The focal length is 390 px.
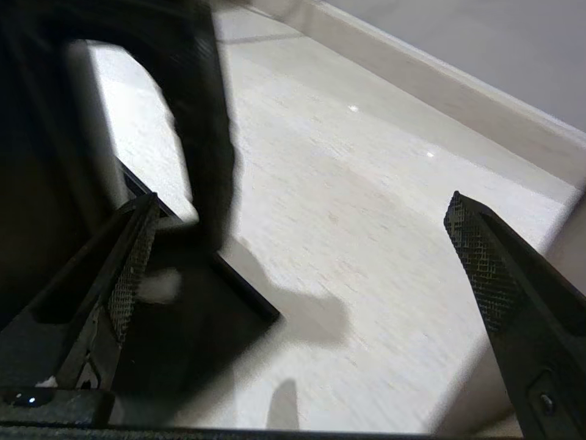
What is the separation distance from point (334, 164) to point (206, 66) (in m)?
0.25

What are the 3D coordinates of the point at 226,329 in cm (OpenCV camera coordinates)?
(-3.9, 6.3, 22.2)

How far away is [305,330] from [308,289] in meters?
0.03

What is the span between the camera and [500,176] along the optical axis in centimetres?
40.1

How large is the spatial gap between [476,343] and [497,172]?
220 mm

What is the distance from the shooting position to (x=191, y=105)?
126mm

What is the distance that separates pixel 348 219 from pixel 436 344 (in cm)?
11.2

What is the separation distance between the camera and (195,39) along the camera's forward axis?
0.12 metres

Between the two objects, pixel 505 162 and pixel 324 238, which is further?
pixel 505 162

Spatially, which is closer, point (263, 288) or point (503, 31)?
point (263, 288)

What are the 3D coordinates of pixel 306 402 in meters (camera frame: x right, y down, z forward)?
(0.007, 0.098, 0.209)

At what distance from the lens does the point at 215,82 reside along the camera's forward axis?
125 millimetres

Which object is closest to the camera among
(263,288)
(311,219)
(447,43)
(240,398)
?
(240,398)

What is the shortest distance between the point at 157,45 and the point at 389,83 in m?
0.44

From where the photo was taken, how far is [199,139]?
0.439 ft

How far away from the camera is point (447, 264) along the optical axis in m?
0.30

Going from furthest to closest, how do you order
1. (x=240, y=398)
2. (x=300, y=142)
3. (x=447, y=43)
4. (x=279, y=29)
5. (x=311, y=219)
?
(x=279, y=29)
(x=447, y=43)
(x=300, y=142)
(x=311, y=219)
(x=240, y=398)

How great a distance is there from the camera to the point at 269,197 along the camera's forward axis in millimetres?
315

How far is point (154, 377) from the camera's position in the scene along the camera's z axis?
198 millimetres

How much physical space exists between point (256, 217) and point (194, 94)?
0.18 metres

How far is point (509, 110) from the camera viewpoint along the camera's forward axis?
1.399 feet

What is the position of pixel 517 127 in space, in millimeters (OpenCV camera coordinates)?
(237, -98, 426)

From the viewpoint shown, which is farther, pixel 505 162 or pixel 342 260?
pixel 505 162
